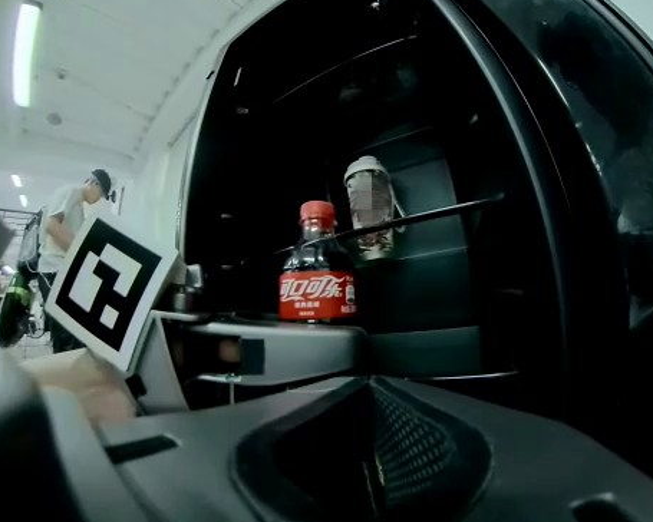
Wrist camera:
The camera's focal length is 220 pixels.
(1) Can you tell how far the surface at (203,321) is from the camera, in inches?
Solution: Its depth is about 4.1 inches.
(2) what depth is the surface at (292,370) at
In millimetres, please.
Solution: About 108 millimetres.
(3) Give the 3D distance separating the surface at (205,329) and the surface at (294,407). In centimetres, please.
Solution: About 6.3 centimetres, straight-line.
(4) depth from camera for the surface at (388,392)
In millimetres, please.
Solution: Approximately 83 millimetres.
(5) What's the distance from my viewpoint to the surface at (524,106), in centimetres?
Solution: Maybe 6.9 centimetres.
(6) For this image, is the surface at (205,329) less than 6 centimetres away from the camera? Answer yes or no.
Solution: No.
